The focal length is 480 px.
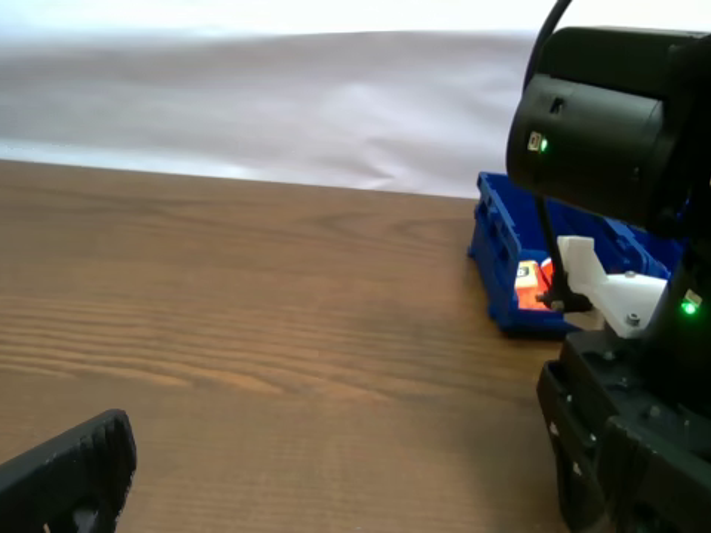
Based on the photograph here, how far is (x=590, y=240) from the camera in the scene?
0.839 feet

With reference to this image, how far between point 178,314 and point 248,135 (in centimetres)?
28.6

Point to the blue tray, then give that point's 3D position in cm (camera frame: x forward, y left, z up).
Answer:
(507, 253), at (38.0, -12.0, 1.0)

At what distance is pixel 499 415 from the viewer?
0.320 meters

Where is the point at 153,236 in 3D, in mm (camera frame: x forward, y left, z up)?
(481, 203, 31)

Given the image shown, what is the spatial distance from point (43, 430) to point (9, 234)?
267 mm

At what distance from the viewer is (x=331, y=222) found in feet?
1.753

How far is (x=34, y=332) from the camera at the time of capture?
35.1cm

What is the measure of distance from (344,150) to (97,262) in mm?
306

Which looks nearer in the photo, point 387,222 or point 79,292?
point 79,292

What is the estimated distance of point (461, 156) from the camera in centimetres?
58.9

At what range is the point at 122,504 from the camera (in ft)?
0.319

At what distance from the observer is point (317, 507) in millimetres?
256

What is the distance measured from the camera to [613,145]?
154 mm

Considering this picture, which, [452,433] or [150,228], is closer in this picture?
[452,433]

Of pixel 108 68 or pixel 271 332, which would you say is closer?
pixel 271 332

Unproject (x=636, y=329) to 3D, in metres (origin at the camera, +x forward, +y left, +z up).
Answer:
(0.213, -0.125, -0.028)

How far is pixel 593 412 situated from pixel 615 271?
226mm
